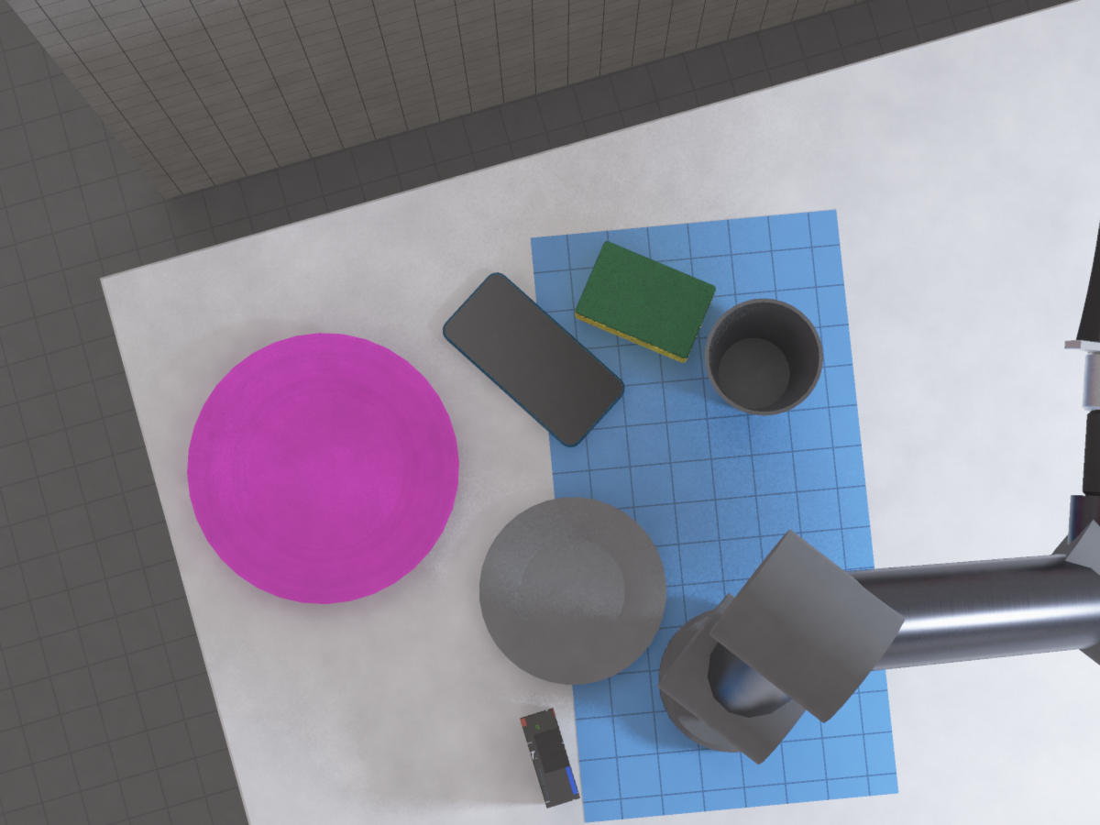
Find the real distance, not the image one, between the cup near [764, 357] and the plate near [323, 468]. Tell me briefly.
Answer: Around 0.37m, point to point.
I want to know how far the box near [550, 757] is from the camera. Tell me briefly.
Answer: Its depth is about 1.95m.
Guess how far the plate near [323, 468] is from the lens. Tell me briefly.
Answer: The plate near [323, 468] sits about 2.05m away.
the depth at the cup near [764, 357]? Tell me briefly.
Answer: Somewhere near 2.06m.
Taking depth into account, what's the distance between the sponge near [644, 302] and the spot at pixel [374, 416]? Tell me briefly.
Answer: Looks like 0.24m.
